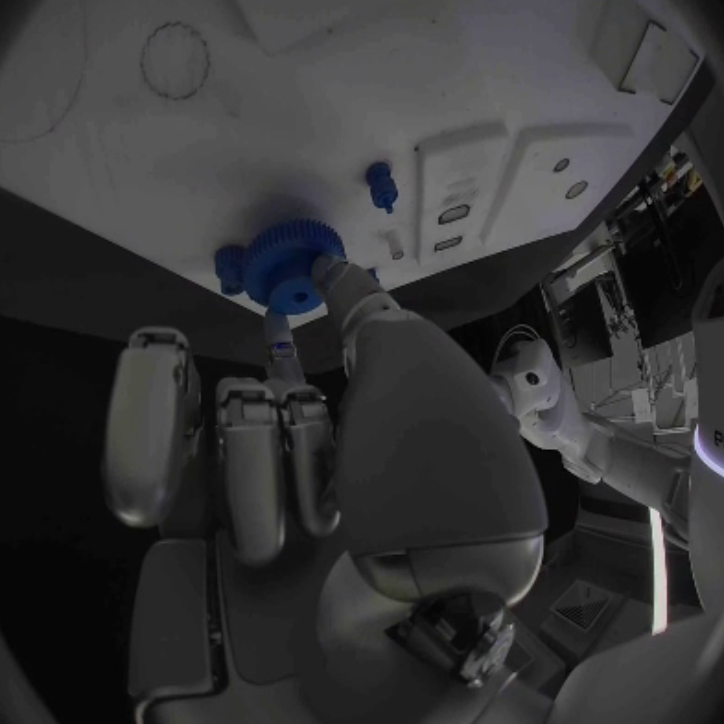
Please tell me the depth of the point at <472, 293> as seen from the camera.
Approx. 14.8 in.
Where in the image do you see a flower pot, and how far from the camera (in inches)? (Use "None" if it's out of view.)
None
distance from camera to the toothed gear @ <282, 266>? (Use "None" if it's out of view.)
Approx. 5.1 in.
